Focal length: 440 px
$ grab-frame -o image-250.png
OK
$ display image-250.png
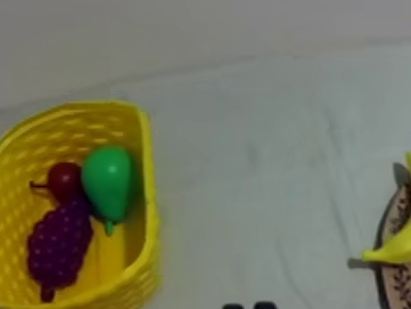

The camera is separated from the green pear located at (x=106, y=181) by 475 millimetres.
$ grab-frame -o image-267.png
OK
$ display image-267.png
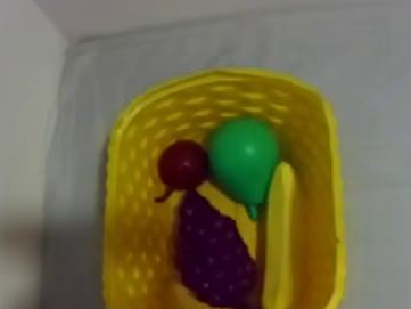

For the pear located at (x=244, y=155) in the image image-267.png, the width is 64 millimetres.
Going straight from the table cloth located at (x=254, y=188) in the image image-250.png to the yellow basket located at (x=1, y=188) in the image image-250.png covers 300 millimetres.
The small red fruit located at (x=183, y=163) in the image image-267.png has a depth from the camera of 426 millimetres.
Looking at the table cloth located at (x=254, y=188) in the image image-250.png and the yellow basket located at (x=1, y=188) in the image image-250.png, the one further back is the table cloth.
